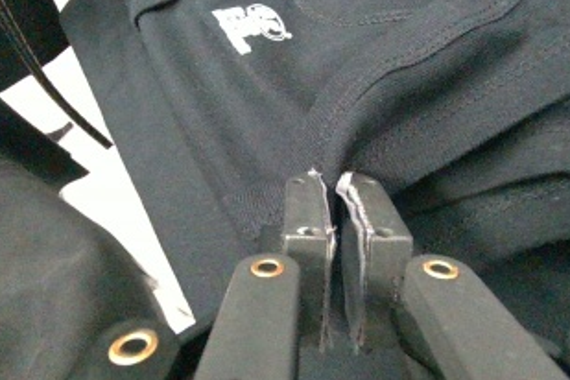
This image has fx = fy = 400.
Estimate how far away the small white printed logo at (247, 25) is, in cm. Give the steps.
True size ~ 2.3 cm
Opposite edges: (226, 33), (278, 15)
Size in the image = sqrt((278 - 226)**2 + (33 - 15)**2) = 55 px
Depth = focal length * true size / size in the image = 400 * 2.3 / 55 = 16.7 cm
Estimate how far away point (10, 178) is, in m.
0.268
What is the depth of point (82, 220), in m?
0.241
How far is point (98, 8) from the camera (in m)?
0.256
